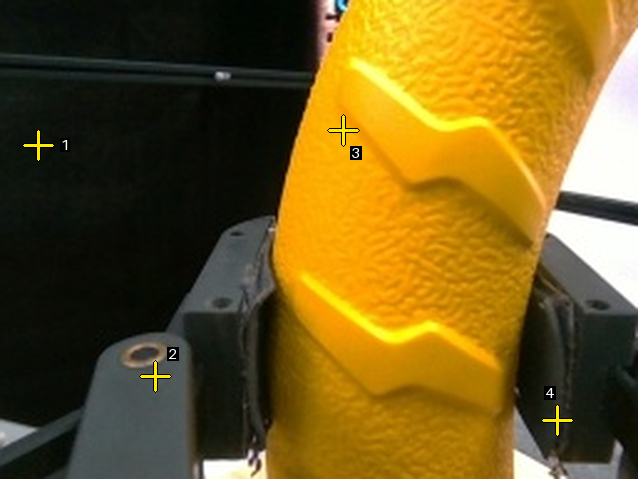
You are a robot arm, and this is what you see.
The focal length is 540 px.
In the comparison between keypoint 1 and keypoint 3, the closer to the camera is keypoint 3.
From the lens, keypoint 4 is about 75 millimetres away.
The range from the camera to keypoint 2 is 66 millimetres.
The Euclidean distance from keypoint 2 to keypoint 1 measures 1098 millimetres.
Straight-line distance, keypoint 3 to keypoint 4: 50 millimetres.
